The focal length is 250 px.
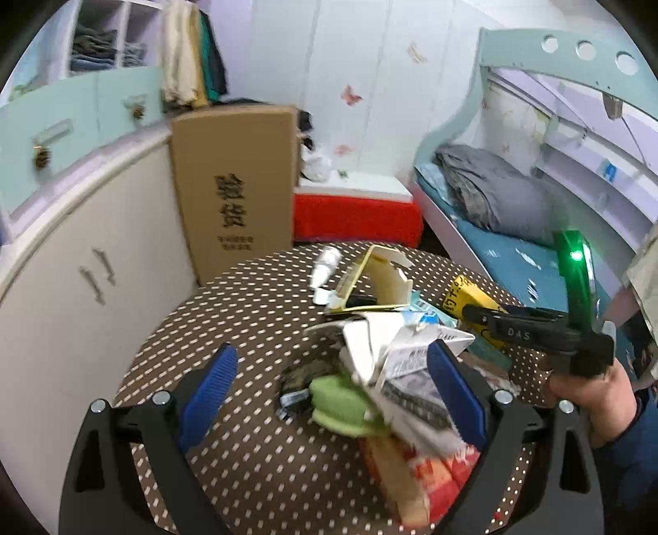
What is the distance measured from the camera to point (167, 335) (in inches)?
8.60

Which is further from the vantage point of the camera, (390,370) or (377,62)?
(377,62)

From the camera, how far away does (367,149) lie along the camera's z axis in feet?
4.821

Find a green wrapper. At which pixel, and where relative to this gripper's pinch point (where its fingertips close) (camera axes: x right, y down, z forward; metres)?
[341,403], offset (0.007, 0.043, 0.007)

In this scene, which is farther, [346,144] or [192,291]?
[346,144]

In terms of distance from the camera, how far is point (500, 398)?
0.205 feet

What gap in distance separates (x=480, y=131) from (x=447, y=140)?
312 millimetres

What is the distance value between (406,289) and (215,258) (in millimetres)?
1024

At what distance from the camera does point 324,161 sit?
130.2 centimetres

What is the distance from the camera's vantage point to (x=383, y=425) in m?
0.130

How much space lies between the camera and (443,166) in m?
1.357

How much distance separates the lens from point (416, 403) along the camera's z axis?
0.412 feet

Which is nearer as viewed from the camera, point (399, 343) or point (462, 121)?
point (399, 343)

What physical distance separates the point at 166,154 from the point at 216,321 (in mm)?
803

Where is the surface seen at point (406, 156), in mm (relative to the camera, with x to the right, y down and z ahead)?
(507, -792, 1509)

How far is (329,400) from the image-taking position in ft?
0.463

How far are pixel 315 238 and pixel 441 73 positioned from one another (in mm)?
1368

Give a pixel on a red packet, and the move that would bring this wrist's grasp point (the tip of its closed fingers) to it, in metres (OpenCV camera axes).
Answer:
[428,478], offset (0.060, 0.089, -0.023)

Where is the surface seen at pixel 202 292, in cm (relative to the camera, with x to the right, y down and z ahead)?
(-14.9, 2.1, 26.8)
